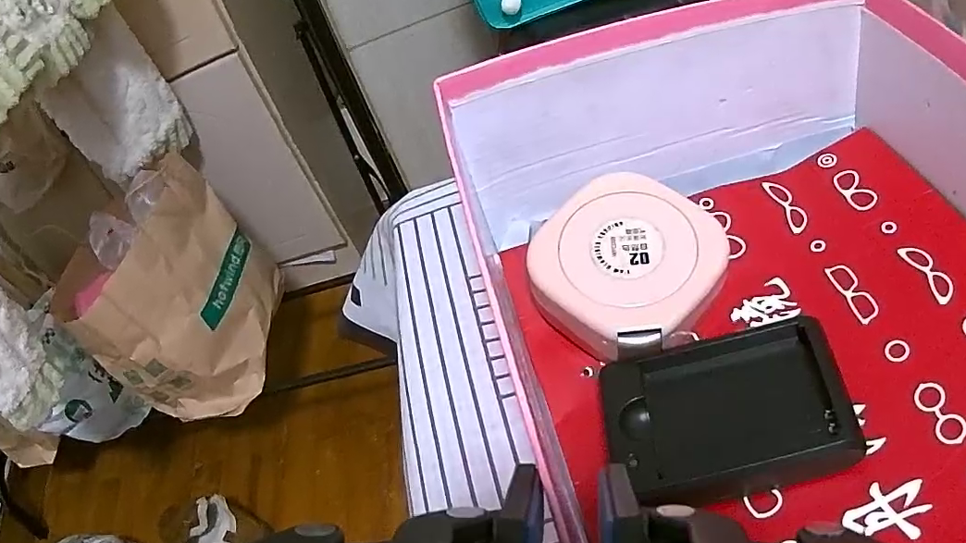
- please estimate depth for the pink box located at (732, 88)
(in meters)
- 0.306 m
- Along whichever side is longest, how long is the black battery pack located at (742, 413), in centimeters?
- 9.1 cm
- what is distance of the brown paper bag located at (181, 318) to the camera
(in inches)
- 34.5 in
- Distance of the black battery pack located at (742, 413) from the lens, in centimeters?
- 25.2 cm
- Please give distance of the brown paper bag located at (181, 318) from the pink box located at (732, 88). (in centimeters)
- 85.9 cm
